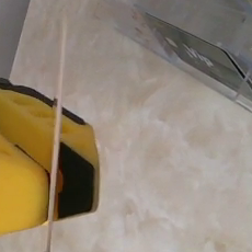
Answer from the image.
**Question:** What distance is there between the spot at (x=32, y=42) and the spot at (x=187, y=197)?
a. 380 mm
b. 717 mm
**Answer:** a

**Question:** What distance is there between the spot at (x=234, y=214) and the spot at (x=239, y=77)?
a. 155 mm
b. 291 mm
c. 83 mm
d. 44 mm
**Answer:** c

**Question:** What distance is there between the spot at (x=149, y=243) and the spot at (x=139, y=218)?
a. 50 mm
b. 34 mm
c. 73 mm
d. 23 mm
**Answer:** d

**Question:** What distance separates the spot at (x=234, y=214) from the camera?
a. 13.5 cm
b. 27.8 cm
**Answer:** b

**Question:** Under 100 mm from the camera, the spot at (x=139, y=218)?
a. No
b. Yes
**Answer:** a

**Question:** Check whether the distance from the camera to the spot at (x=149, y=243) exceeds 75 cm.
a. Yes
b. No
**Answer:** b

